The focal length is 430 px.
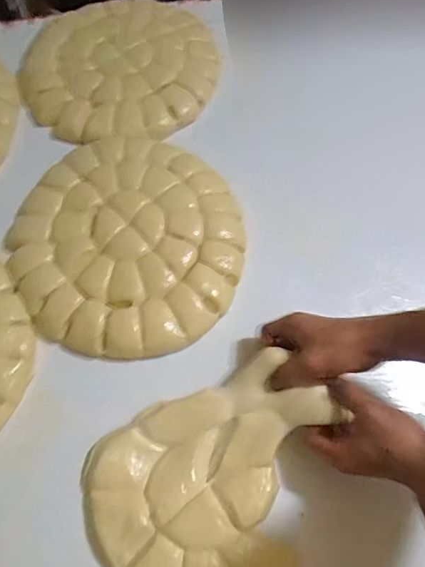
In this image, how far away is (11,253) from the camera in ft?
1.883

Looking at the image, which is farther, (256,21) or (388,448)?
(256,21)

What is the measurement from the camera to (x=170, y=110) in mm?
679

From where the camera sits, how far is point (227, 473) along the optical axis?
0.479 m

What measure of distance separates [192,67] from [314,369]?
1.750ft

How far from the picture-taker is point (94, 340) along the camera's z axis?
525 millimetres

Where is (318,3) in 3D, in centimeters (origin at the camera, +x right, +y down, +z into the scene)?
(12.5, -33.1, 50.3)

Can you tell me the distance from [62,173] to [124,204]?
0.376ft

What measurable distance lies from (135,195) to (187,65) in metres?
0.275

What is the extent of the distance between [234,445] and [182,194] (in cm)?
33.6

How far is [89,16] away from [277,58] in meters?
0.366

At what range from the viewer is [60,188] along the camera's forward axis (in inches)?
23.92

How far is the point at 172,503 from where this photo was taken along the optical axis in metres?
0.466

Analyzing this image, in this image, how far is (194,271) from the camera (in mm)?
563

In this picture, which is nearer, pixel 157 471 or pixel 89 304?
pixel 157 471

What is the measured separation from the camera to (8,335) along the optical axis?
52.8 centimetres

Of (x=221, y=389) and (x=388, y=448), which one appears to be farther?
(x=221, y=389)

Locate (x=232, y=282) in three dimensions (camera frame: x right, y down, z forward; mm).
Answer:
(26, -1, 570)

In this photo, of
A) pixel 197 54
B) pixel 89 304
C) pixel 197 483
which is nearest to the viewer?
pixel 197 483

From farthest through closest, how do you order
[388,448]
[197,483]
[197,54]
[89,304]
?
[197,54], [89,304], [197,483], [388,448]

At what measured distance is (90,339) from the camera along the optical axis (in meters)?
0.524

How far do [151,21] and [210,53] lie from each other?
0.125 metres

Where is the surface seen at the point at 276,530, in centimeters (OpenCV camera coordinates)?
(6.9, 26.7, 47.1)
